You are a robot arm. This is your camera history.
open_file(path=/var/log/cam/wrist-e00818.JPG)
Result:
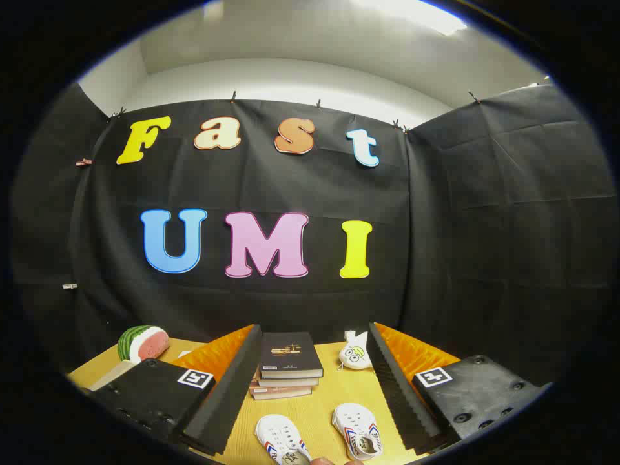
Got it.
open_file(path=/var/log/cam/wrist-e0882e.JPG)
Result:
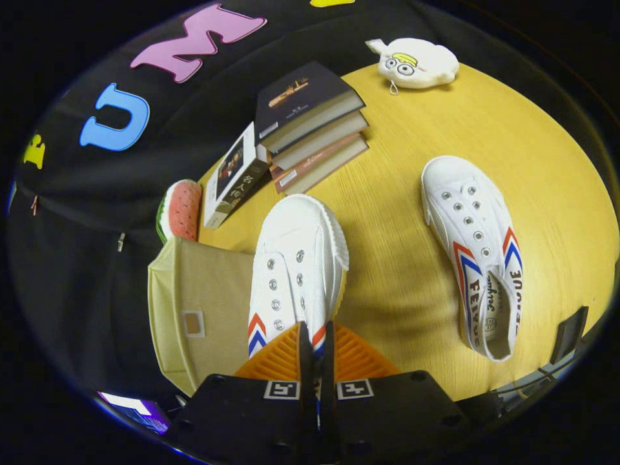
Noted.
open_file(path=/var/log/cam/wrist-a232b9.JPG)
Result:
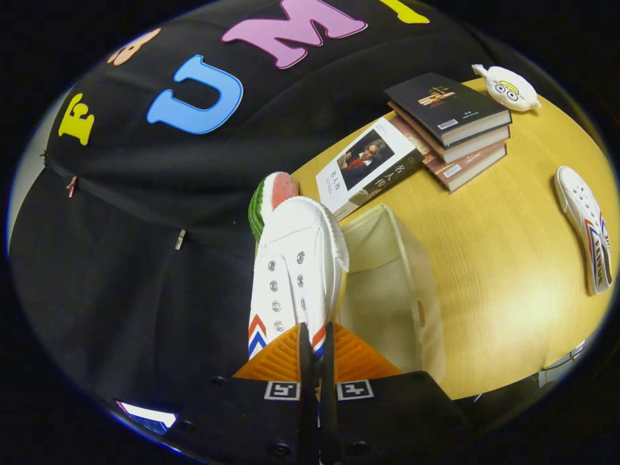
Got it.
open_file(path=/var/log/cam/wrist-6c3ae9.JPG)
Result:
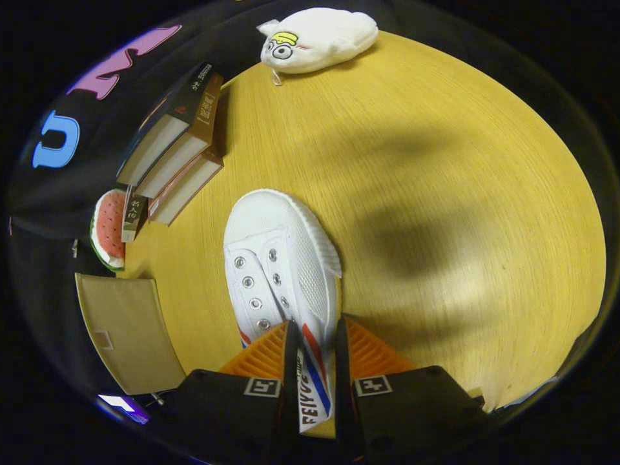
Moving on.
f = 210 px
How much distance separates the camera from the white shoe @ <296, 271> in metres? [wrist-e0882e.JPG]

Around 0.154 m

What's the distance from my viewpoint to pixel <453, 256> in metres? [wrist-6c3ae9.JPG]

Around 0.132 m

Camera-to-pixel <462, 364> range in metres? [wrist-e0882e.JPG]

Around 0.152 m

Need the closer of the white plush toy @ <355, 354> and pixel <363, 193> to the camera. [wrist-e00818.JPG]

The white plush toy @ <355, 354>

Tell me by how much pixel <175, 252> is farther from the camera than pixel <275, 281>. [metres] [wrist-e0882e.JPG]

Around 0.076 m

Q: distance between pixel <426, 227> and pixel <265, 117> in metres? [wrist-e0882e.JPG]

Around 0.324 m

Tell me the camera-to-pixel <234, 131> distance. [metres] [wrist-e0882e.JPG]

Around 0.656 m

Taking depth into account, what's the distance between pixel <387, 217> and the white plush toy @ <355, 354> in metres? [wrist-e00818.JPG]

Around 0.777 m

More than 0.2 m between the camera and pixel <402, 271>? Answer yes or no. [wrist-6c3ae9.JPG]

No

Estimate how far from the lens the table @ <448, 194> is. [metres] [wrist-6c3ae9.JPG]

Around 0.138 m

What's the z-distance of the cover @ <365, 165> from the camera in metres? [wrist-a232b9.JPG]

Around 0.430 m

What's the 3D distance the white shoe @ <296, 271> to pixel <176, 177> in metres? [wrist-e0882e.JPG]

Around 0.880 m

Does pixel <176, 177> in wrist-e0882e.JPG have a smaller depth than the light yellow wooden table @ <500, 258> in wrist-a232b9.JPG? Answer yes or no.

No

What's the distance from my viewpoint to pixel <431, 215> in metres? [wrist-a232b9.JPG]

Around 0.345 m

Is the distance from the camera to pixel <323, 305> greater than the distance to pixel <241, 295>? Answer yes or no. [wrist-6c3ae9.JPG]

No

